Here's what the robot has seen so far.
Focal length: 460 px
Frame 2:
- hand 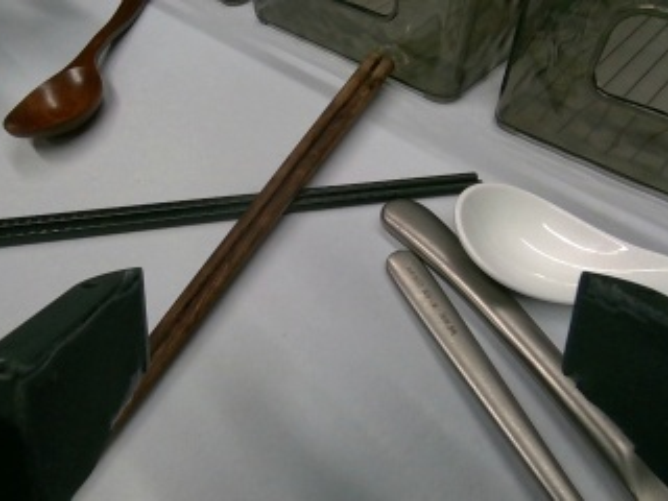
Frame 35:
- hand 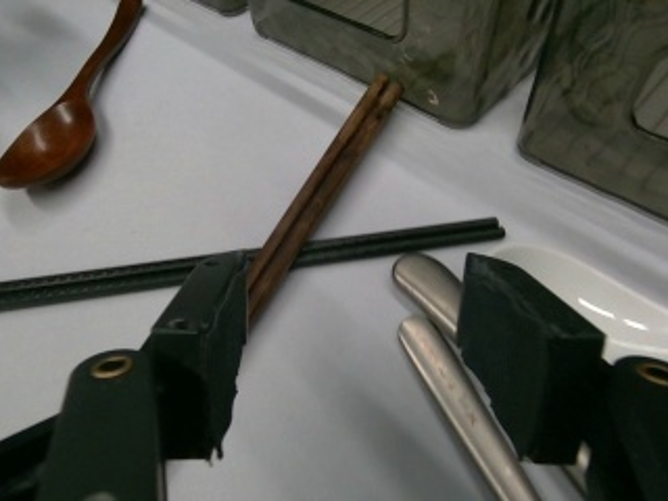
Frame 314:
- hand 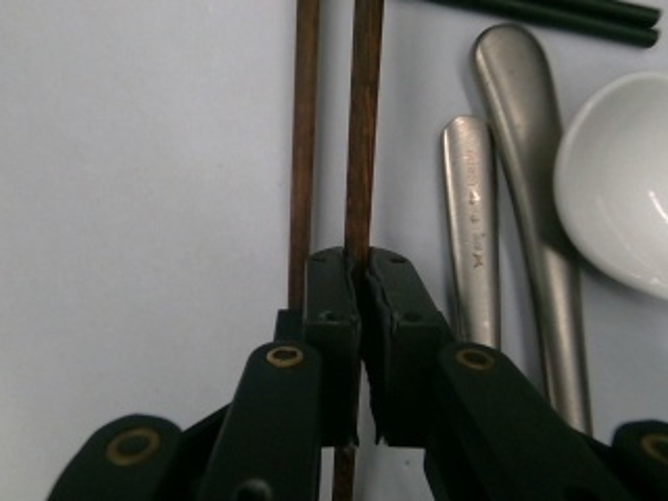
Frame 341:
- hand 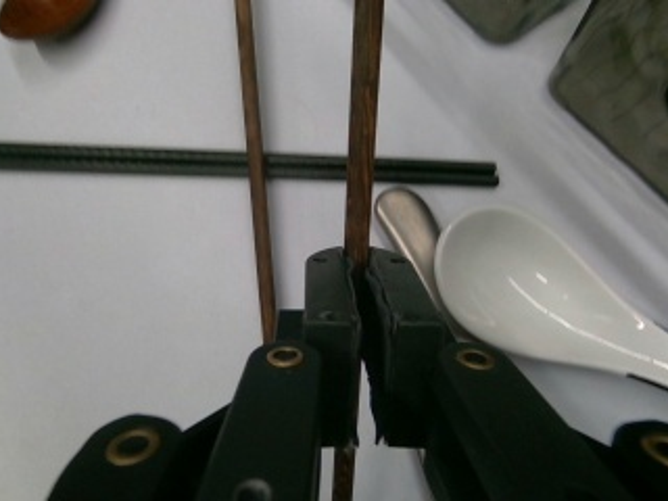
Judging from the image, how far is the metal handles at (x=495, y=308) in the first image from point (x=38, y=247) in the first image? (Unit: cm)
The distance is about 17.6 cm.

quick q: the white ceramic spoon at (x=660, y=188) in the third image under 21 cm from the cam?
Yes

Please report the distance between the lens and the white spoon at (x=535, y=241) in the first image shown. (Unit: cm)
I'd say 15.3 cm.

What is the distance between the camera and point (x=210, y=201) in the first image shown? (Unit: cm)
It's 18.6 cm away.

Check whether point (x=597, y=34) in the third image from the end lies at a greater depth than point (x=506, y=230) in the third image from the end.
No

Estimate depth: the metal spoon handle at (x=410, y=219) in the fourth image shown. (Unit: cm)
Estimated at 16.0 cm.

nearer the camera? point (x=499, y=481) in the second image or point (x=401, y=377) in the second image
Looks like point (x=499, y=481) in the second image.

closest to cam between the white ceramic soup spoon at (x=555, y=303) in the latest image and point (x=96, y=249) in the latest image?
I'd say the white ceramic soup spoon at (x=555, y=303) in the latest image.

